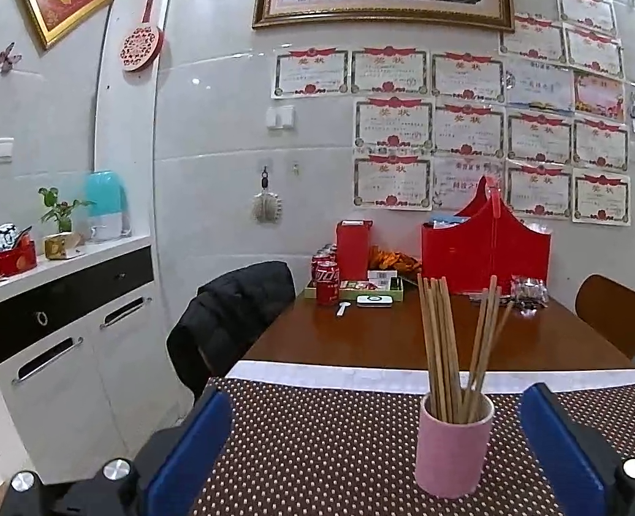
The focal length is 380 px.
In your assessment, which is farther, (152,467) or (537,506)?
(537,506)

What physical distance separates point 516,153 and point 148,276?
58.14 inches

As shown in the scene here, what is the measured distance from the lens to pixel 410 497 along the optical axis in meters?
0.35

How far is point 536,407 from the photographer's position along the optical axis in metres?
0.09

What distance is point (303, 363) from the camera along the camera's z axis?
696 millimetres

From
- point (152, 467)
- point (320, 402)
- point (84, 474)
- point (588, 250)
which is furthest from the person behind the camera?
point (588, 250)

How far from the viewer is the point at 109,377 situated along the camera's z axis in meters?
1.16

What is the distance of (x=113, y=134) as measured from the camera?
1404 mm

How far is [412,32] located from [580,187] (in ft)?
2.73

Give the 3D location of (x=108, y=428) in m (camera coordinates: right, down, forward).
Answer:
(-0.774, 0.579, 1.102)

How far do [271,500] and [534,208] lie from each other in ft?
4.09

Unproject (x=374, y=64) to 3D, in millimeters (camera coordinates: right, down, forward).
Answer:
(178, -685, 1195)

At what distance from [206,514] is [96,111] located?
65.85 inches

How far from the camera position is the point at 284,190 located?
1.34 m

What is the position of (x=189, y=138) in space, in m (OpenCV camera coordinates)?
(-0.510, -0.466, 1.375)

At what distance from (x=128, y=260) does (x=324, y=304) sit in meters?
0.81

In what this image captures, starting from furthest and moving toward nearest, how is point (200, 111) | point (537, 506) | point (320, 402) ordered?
point (200, 111) > point (320, 402) > point (537, 506)

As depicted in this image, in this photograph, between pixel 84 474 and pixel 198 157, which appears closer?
pixel 84 474

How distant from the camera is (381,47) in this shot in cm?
117.8

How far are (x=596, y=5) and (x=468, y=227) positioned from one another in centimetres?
115.3

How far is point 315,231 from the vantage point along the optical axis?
1347 mm

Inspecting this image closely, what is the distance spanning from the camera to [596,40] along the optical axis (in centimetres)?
98.7

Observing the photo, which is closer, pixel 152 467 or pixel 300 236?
pixel 152 467
